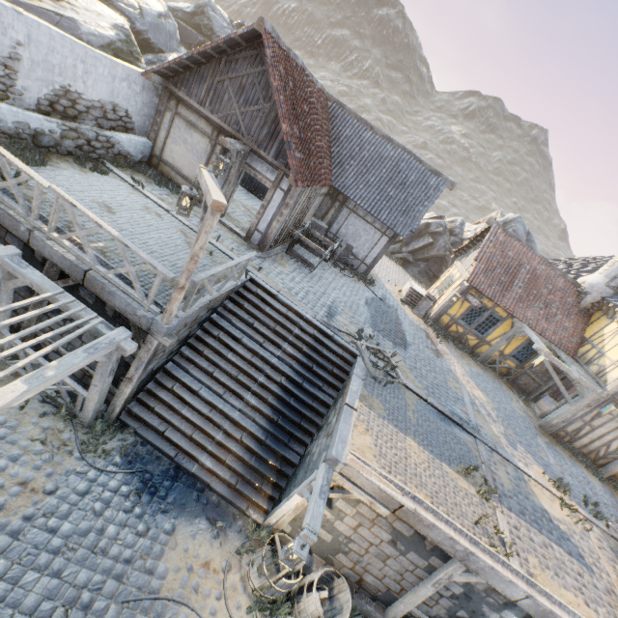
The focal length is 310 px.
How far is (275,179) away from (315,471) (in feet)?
29.8

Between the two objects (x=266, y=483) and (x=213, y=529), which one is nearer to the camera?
(x=213, y=529)

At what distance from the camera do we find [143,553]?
6.23m

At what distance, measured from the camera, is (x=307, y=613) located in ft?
20.6

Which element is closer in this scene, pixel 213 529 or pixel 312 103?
pixel 213 529

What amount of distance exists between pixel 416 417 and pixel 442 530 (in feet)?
10.4

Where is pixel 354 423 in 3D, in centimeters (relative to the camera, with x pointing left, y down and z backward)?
(-112, 280, -756)

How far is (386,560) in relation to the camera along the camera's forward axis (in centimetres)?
718

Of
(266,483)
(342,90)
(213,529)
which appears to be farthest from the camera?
(342,90)

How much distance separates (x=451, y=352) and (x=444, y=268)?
1007 centimetres

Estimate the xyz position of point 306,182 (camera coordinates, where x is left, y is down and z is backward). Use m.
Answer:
(0.08, -4.35, -10.59)

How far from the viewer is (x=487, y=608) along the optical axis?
6996 mm

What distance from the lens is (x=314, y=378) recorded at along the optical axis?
9477 mm

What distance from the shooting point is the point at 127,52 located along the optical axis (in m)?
13.2

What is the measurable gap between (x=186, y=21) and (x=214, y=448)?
3186 cm

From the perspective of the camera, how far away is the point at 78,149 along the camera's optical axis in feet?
31.7

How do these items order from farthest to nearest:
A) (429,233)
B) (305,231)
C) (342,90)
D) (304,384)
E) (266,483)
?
(342,90), (429,233), (305,231), (304,384), (266,483)

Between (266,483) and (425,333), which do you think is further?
(425,333)

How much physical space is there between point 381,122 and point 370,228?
68408 millimetres

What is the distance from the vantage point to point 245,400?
873cm

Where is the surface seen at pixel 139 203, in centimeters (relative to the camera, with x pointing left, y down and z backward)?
(536, -334, -977)

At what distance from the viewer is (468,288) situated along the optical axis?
15.6 metres

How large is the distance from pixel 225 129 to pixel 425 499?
12320 millimetres
